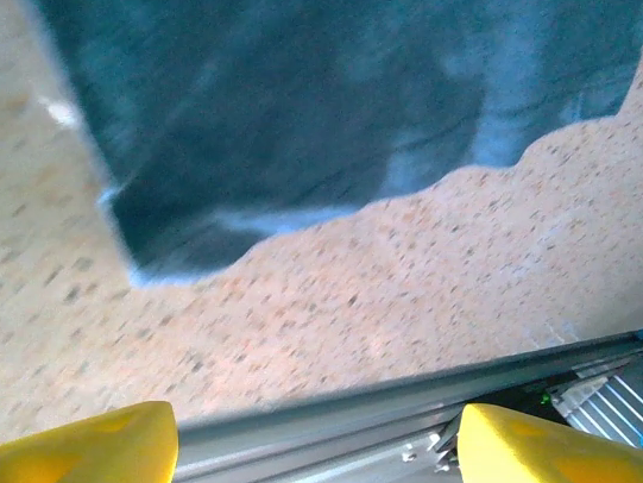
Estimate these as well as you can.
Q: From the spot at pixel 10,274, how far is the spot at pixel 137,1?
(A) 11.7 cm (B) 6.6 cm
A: B
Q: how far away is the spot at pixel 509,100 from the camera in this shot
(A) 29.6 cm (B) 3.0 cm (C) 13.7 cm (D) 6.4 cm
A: C
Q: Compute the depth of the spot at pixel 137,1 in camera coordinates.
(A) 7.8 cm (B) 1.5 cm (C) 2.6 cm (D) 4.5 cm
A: A
